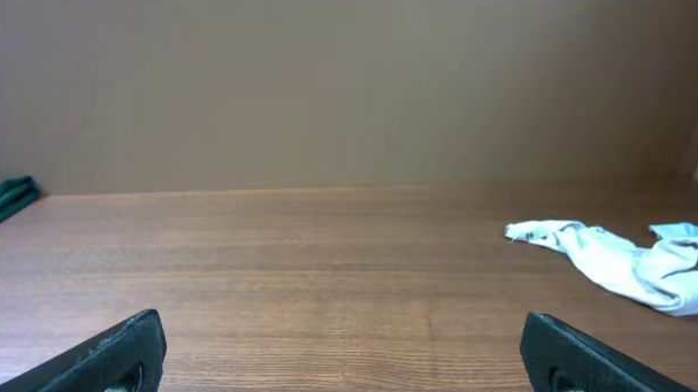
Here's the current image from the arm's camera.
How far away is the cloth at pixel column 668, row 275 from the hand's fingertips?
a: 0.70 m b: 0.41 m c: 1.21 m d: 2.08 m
b
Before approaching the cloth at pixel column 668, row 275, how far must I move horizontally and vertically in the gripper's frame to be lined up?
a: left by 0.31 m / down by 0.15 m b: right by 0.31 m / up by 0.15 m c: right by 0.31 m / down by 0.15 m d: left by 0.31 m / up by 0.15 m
c
